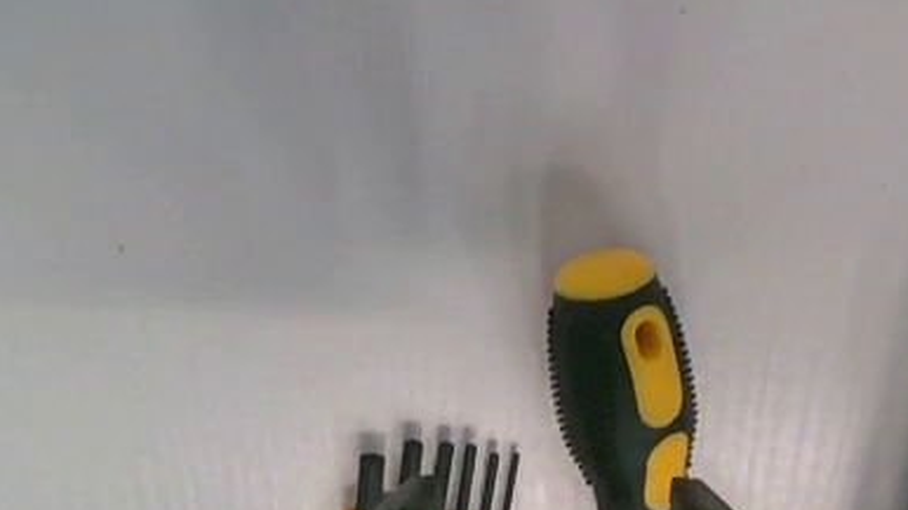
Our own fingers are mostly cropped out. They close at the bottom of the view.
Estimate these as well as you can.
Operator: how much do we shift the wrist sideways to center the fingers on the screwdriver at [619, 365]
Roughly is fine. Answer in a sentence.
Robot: To be in line with the screwdriver at [619, 365], the fingertips should slide 1 centimetre right.
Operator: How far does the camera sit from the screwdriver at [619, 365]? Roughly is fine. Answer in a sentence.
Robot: The camera sees the screwdriver at [619, 365] at a depth of 16 centimetres.
